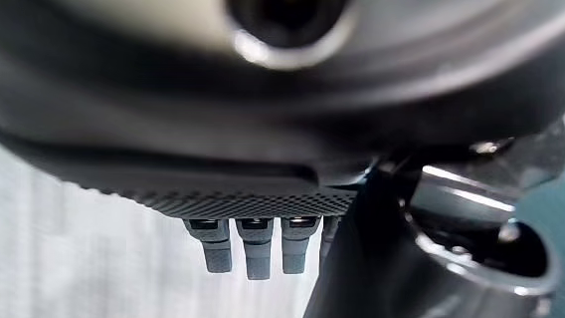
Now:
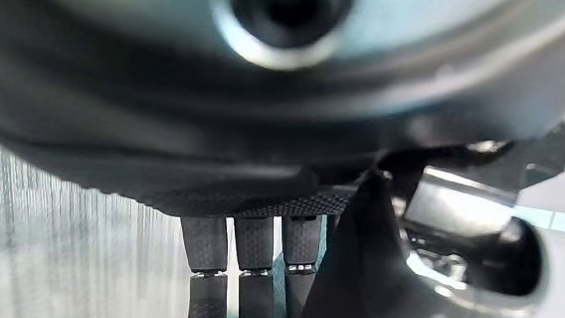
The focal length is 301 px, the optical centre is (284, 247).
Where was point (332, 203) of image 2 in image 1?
on the gripper
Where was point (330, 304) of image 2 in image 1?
on the gripper
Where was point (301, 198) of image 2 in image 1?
on the gripper
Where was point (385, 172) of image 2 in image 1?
on the gripper
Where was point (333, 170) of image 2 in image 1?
on the gripper
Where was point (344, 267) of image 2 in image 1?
on the gripper
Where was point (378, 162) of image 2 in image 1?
on the gripper
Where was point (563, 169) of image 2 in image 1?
on the gripper
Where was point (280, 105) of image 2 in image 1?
on the gripper
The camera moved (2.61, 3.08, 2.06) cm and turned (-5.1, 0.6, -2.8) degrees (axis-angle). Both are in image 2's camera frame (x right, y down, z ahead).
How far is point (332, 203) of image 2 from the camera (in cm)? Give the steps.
In image 1: it moves with the camera, so can't triangulate
Estimated depth ≈ 9.1 cm
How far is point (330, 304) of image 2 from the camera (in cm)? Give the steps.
In image 1: it moves with the camera, so can't triangulate
Estimated depth ≈ 6.8 cm
